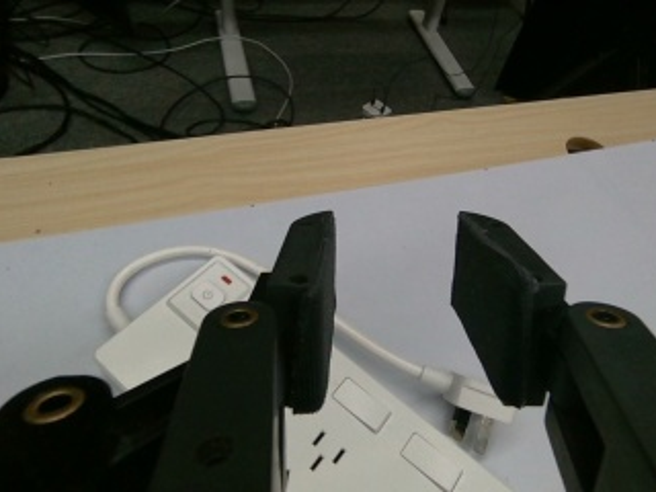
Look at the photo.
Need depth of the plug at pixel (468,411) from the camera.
~234 millimetres
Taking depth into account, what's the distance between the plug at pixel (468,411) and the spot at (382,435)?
~51 millimetres
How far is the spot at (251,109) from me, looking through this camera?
~1313 millimetres
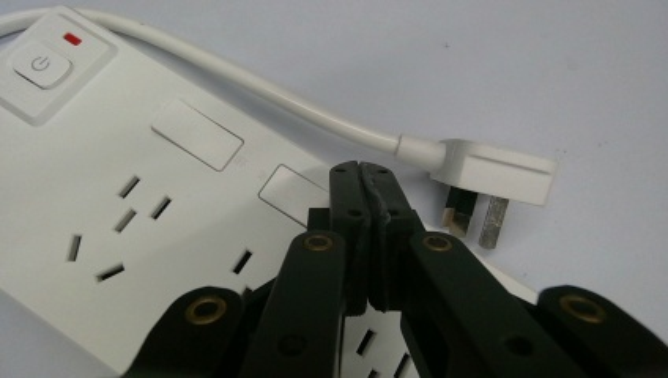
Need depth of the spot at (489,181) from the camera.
~113 millimetres
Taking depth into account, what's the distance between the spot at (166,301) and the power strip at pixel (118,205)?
~34 millimetres
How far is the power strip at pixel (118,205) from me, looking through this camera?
~107 millimetres
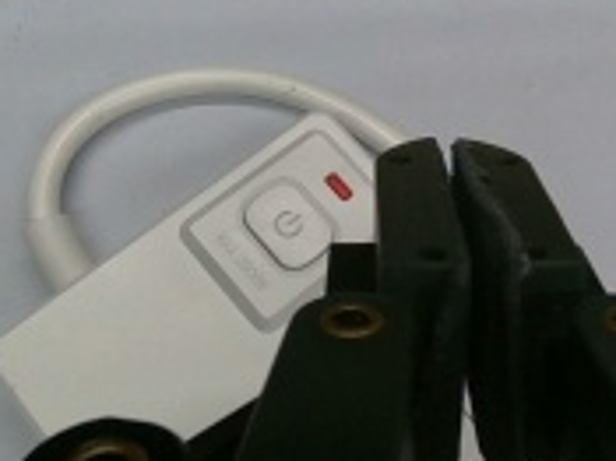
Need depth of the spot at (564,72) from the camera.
~205 millimetres
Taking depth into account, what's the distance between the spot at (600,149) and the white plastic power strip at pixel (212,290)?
~110 millimetres
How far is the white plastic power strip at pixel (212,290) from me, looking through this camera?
~156 millimetres
